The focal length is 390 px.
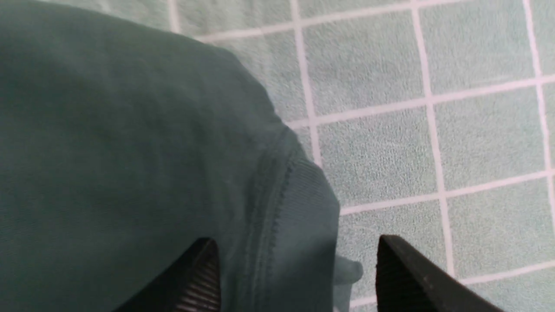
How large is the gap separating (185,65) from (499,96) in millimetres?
149

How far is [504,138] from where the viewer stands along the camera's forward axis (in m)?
0.195

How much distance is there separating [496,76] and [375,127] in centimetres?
6.4

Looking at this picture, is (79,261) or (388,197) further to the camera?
(388,197)

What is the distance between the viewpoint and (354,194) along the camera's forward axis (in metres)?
0.191

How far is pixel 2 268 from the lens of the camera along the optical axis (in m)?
0.151

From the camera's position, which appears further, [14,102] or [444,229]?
[444,229]

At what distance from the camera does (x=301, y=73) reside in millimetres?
182

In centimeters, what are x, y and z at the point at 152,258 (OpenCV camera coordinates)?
(-5.5, 3.9, 16.3)

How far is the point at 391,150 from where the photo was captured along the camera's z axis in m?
0.190

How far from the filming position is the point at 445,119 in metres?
0.192

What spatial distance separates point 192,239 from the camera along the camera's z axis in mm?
163

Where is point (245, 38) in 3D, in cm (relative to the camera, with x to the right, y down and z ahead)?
(-1.8, -5.7, 17.8)

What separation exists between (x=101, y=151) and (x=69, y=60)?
38mm

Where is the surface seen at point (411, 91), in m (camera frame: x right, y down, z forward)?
(0.060, -0.034, 0.188)

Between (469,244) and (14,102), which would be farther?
(469,244)

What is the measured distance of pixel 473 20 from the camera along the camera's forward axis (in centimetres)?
18.8

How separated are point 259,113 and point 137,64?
5.4 cm

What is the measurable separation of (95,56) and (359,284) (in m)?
0.157

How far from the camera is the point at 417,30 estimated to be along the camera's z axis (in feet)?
0.610

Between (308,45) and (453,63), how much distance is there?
0.071m
